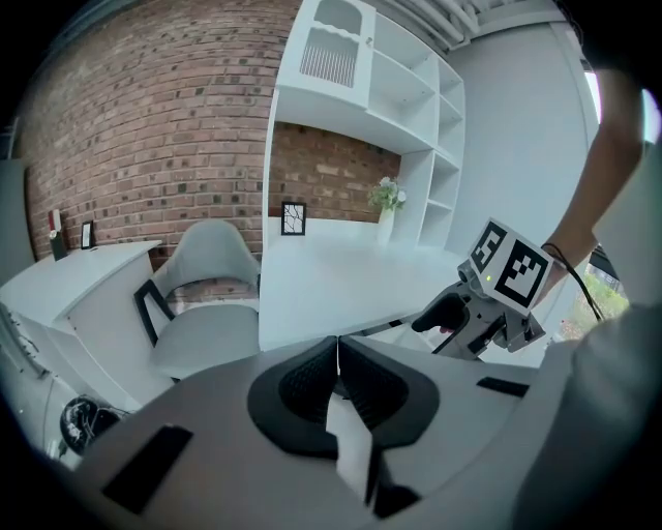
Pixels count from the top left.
### distance camera the grey chair @ 210,336
The range from the camera to the grey chair @ 210,336 is 46.0 centimetres.

### If you measured from the camera, would pixel 274,345 or pixel 215,290 be closer?
Pixel 274,345 and pixel 215,290 differ in depth, and the closer of them is pixel 274,345.

### Give me the depth of pixel 386,175.
Seen from the camera, pixel 386,175 lies at a depth of 86.3 centimetres.

